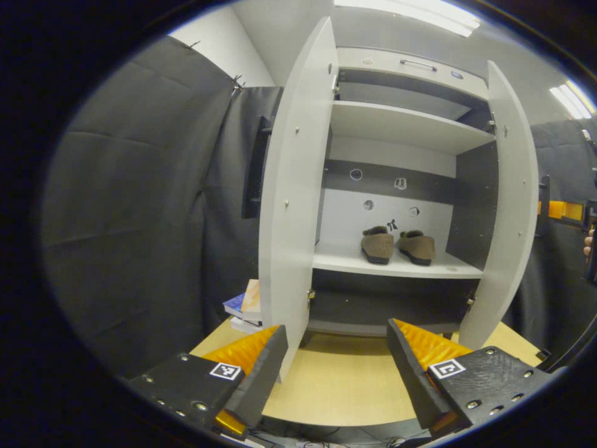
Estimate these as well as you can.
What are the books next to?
The open left cabinet door
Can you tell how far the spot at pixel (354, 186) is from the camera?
65.5 centimetres
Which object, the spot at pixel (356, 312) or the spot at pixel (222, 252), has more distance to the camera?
The spot at pixel (222, 252)
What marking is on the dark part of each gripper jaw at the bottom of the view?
Each one has a square black-and-white printed marker on it.
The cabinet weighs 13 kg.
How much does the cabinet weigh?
13 kg
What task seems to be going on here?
Storing or retrieving shoes
